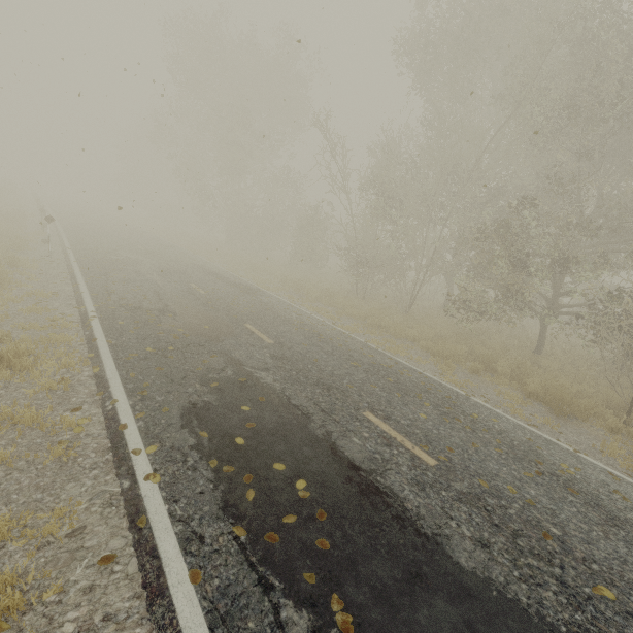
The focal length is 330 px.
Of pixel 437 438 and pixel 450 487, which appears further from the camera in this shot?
pixel 437 438

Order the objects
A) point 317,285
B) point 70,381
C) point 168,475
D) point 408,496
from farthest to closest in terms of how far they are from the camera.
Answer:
point 317,285 → point 70,381 → point 408,496 → point 168,475

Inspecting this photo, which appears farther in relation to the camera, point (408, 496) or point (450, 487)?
point (450, 487)

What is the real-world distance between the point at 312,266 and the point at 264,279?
7655 mm

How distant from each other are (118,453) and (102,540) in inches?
47.3

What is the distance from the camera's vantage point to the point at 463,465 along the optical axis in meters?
5.13

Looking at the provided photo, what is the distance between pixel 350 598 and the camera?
2.96 m

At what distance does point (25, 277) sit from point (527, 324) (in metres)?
25.8

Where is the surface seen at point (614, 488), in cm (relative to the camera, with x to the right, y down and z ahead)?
(501, 288, 549)

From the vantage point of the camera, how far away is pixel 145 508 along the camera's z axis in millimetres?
3519

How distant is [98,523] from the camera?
11.1 feet

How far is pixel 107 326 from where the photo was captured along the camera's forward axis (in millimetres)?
7880

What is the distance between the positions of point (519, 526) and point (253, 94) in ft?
110

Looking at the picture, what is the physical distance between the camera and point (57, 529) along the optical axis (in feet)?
10.6

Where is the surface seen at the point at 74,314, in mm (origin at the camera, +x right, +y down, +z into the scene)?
(-6129, -41, 8478)

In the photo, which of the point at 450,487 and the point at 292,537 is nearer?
the point at 292,537

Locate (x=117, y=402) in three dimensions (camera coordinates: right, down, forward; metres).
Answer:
(-3.07, 1.33, 5.16)

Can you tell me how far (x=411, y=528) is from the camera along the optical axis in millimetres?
3783

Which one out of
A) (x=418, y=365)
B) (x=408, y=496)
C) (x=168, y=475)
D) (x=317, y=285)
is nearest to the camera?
(x=168, y=475)

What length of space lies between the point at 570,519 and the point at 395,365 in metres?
5.10

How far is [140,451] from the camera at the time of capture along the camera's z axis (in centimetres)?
424

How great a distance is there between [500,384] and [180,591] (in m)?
9.86
